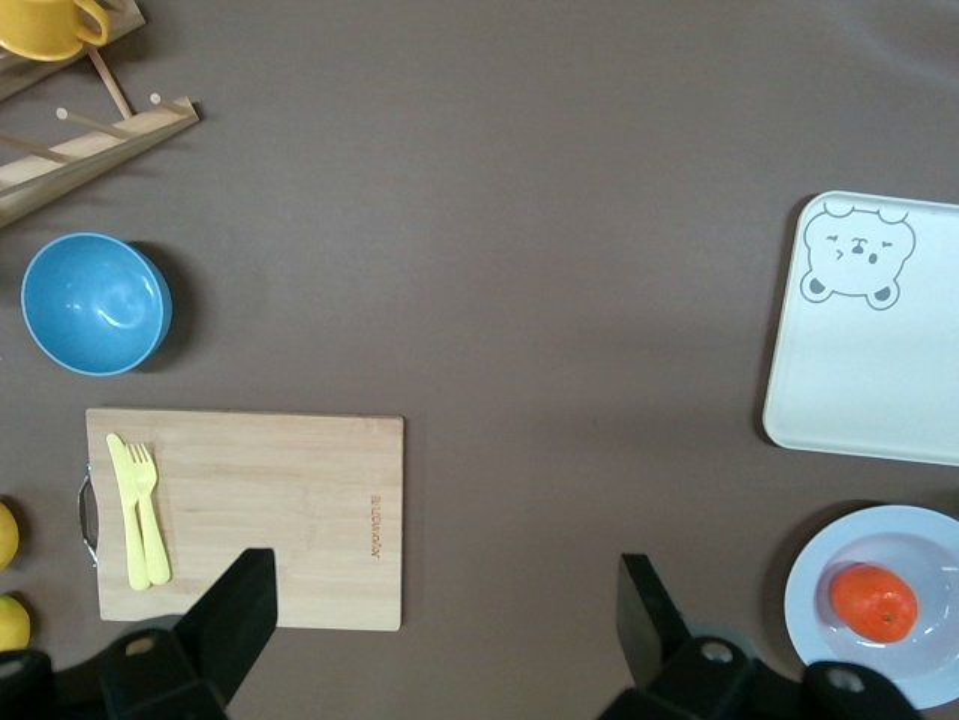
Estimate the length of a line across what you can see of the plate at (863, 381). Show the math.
Physical span ≈ 26.9 cm
Opposite edges: (859, 455), (886, 197)
Span in the image = sqrt((886 - 859)^2 + (455 - 197)^2) = 259 px
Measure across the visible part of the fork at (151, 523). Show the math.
Physical span ≈ 15.3 cm
Opposite edges: (139, 443), (161, 582)
Span in the image = sqrt((161 - 139)^2 + (582 - 443)^2) = 141 px
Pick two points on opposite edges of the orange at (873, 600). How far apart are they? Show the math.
Physical span ≈ 7.3 cm
Opposite edges: (855, 632), (890, 573)
Span in the image = sqrt((890 - 855)^2 + (632 - 573)^2) = 69 px
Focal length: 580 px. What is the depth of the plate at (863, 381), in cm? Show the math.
Distance from the camera = focal length * physical span / span in the image = 580 * 26.9 / 259 = 60.2 cm
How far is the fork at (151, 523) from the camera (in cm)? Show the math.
Distance from the camera = focal length * physical span / span in the image = 580 * 15.3 / 141 = 62.9 cm
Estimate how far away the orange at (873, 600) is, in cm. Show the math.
Distance from the camera = focal length * physical span / span in the image = 580 * 7.3 / 69 = 61.4 cm
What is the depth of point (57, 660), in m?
0.652
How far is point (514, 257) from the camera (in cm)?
59.2
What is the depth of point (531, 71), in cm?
56.6
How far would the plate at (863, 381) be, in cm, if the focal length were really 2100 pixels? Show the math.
Distance from the camera = focal length * physical span / span in the image = 2100 * 26.9 / 259 = 218.1 cm
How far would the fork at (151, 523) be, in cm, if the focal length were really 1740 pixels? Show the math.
Distance from the camera = focal length * physical span / span in the image = 1740 * 15.3 / 141 = 188.8 cm
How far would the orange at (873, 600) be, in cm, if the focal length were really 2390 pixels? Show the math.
Distance from the camera = focal length * physical span / span in the image = 2390 * 7.3 / 69 = 252.9 cm
